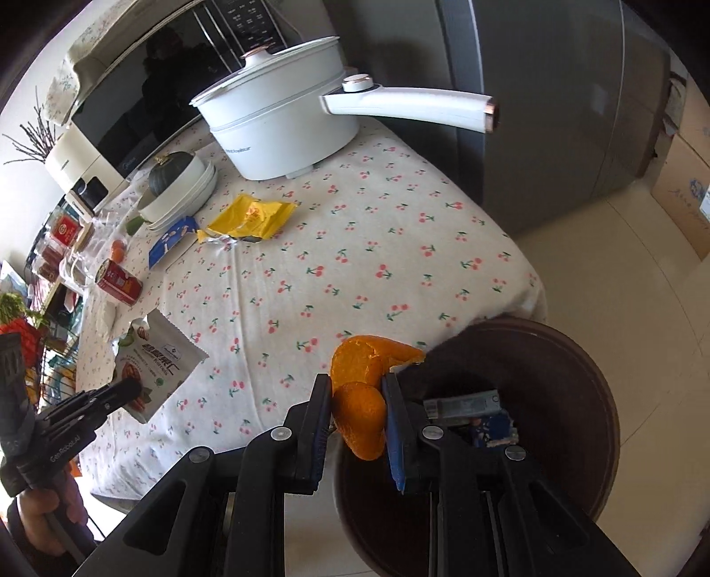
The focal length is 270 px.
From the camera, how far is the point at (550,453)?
9.7 in

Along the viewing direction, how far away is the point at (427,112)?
8.5 in

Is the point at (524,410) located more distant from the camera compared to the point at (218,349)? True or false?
true

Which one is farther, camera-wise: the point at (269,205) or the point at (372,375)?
the point at (269,205)

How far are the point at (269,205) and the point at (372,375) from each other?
10.2 in

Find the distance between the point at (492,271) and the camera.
8.2 in

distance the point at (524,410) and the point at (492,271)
8.8 in

